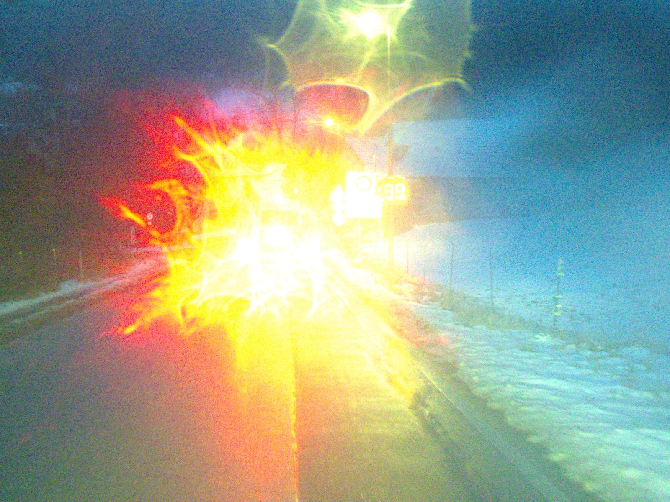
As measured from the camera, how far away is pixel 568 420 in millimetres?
10156

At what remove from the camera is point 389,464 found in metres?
8.46

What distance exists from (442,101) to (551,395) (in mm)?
39187

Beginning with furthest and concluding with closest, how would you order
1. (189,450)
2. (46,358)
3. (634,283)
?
(634,283)
(46,358)
(189,450)

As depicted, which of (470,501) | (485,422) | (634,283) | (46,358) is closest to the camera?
(470,501)

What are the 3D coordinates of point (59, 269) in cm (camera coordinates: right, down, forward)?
(-848, 57, 4406)

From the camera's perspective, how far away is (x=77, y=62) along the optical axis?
2799 inches

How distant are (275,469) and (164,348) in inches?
346

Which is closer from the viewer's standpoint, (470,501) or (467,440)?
(470,501)

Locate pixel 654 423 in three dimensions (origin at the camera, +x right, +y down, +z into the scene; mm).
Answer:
(2120, 1143, 9569)

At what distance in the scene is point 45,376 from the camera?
14.1 meters

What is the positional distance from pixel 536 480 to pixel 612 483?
1.38 feet

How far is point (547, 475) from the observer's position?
8.14 metres

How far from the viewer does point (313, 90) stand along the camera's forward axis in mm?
49973

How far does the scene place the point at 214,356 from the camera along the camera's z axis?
1559cm

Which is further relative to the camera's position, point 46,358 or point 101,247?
point 101,247

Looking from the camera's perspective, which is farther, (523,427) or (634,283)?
(634,283)

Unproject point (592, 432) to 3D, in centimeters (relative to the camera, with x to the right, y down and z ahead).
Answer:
(168, 117, 936)

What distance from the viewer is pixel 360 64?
4998cm

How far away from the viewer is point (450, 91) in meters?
49.9

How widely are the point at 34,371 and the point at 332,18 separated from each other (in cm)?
3667

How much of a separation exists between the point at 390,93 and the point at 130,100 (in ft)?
80.0

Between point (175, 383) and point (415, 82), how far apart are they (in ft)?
125
